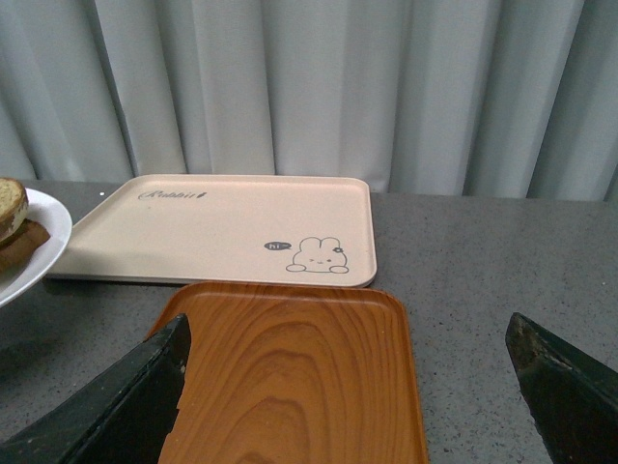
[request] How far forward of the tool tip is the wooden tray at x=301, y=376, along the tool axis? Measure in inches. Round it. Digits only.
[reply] 5
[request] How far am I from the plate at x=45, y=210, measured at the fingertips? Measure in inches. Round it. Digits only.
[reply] 14
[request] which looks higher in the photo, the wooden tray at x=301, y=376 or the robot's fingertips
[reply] The robot's fingertips
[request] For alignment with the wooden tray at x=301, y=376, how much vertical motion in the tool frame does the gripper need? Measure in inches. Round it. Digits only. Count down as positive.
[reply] 7
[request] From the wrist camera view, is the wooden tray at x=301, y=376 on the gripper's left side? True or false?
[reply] True
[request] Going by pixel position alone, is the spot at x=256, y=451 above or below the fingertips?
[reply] Below
